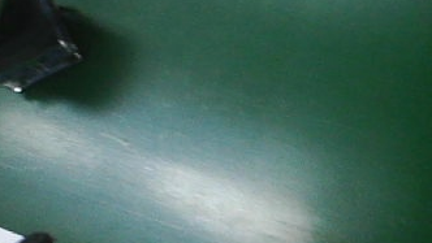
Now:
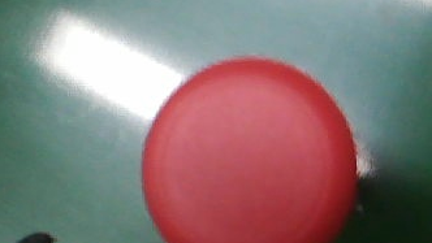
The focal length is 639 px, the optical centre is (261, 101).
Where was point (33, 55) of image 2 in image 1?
out of view
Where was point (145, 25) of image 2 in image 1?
out of view
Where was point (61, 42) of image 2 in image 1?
out of view
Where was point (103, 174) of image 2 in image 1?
out of view
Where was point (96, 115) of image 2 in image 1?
out of view
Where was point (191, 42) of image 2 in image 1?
out of view
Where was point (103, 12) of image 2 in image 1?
out of view
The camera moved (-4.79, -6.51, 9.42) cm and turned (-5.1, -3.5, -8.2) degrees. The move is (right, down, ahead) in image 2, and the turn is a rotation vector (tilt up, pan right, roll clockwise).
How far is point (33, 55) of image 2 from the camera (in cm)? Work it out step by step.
In image 1: out of view, so can't triangulate
Depth by eye: about 19.6 cm
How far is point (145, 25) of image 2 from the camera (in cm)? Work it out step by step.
In image 1: out of view, so can't triangulate
Depth by eye: about 19.4 cm
